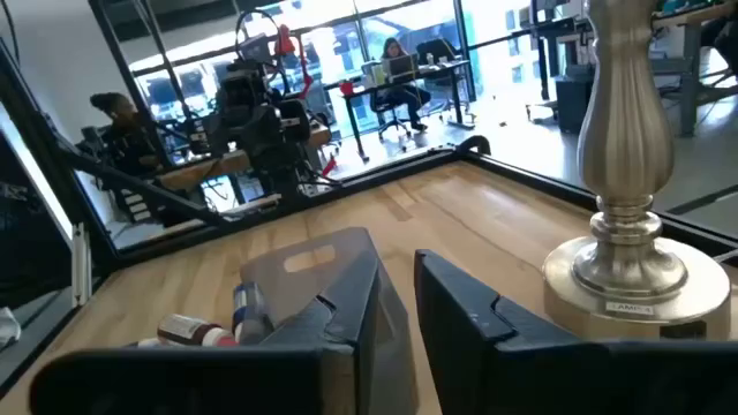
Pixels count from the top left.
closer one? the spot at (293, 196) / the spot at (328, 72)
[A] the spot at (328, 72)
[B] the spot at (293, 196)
[B] the spot at (293, 196)
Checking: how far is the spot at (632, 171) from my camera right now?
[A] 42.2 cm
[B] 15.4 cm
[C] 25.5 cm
[C] 25.5 cm
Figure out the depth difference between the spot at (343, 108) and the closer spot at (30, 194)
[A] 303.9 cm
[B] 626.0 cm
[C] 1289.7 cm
[A] 303.9 cm
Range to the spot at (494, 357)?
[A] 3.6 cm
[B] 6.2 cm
[B] 6.2 cm
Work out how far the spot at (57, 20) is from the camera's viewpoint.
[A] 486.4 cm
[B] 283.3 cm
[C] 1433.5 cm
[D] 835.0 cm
[B] 283.3 cm
